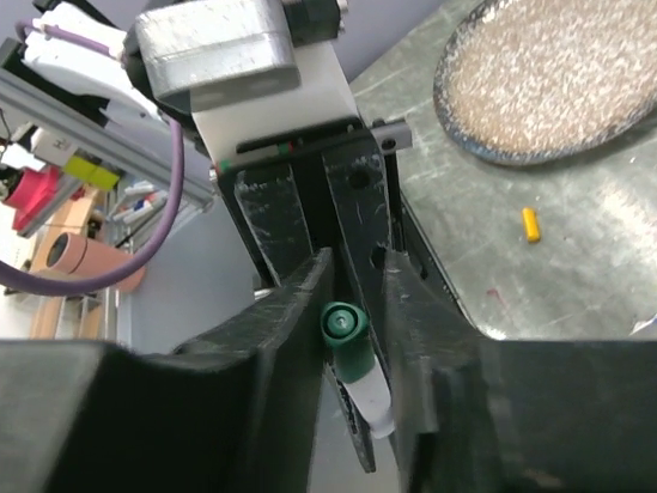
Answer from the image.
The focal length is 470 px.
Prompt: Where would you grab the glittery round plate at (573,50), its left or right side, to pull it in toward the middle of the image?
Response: Left

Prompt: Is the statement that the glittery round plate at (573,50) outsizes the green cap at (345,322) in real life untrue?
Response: No

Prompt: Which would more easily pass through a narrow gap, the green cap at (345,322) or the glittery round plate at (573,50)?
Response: The green cap

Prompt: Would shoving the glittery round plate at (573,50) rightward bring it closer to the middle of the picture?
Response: No

